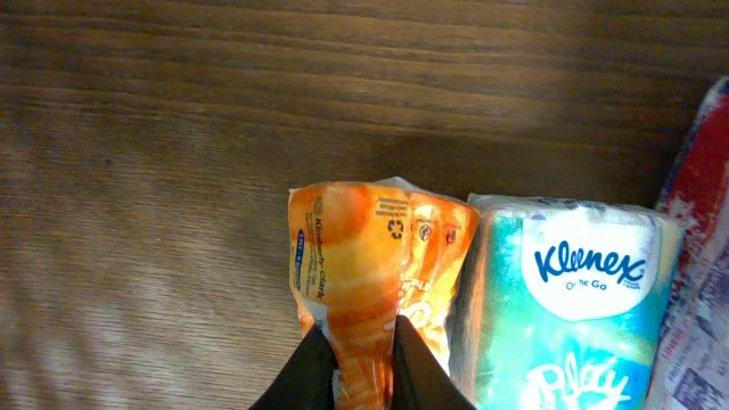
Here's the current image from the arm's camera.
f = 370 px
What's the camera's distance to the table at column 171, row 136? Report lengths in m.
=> 0.131 metres
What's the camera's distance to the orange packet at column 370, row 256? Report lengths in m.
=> 0.078 metres
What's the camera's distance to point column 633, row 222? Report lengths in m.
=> 0.095 metres
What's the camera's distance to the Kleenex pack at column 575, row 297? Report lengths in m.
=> 0.098 metres
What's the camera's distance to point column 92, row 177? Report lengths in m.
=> 0.137 metres
